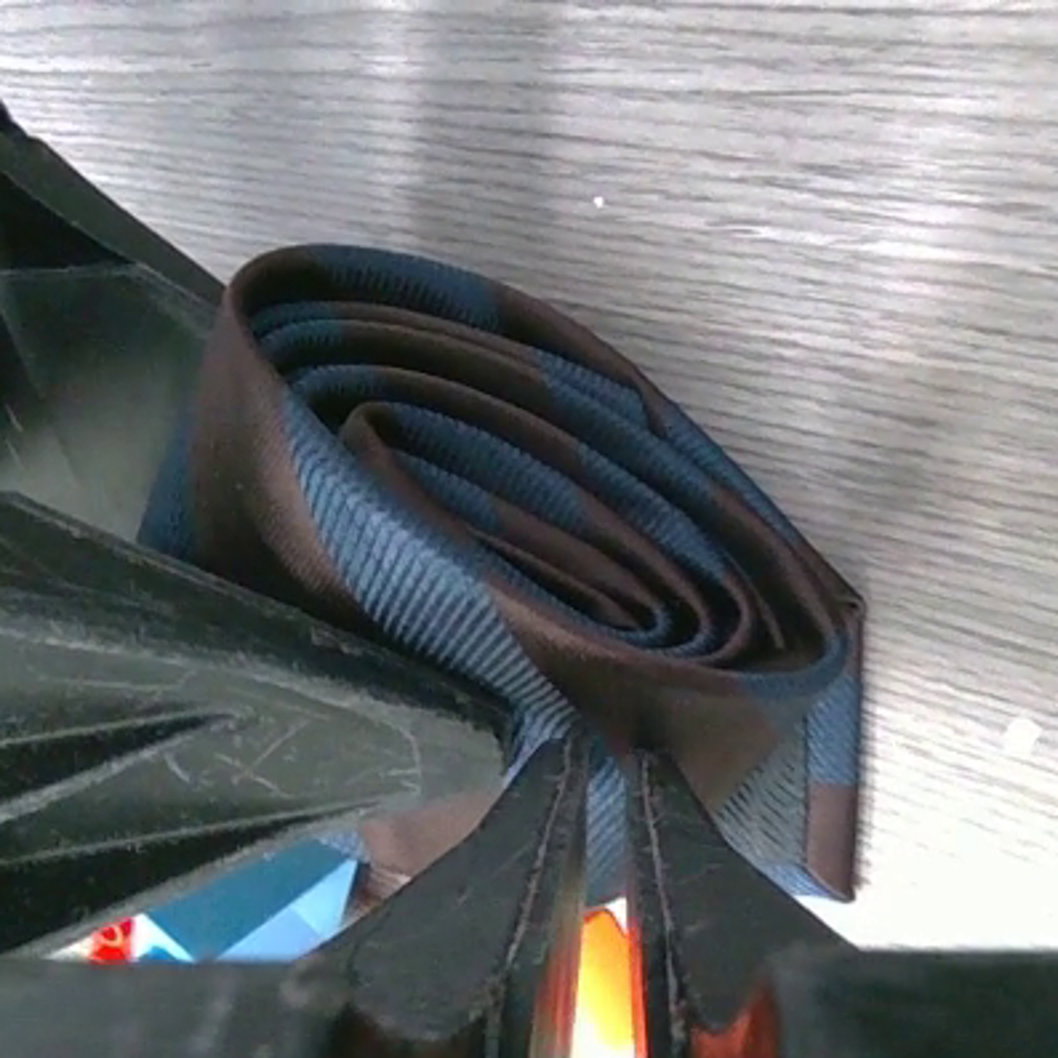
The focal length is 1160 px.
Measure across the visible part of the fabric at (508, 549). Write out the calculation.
Physical size: about 11.6 cm
Edges: (218, 317), (858, 828)
Size in pixels = sqrt((858 - 218)^2 + (828 - 317)^2) = 819 px
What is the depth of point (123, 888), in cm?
13.0
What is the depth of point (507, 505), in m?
0.143
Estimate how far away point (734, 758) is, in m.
0.151
